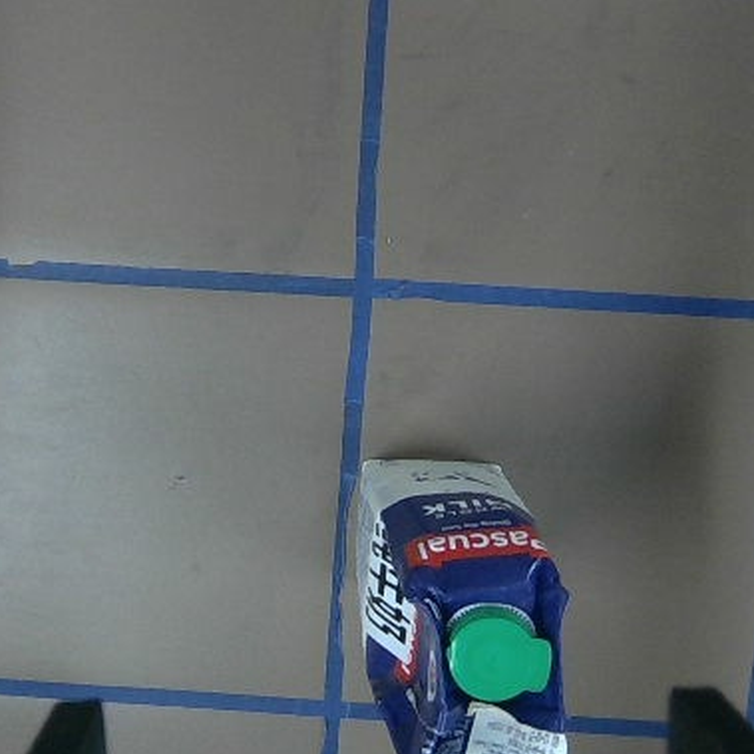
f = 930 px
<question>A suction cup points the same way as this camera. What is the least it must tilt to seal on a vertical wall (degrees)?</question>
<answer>around 81 degrees</answer>
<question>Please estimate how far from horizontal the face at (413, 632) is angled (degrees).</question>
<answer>around 71 degrees</answer>
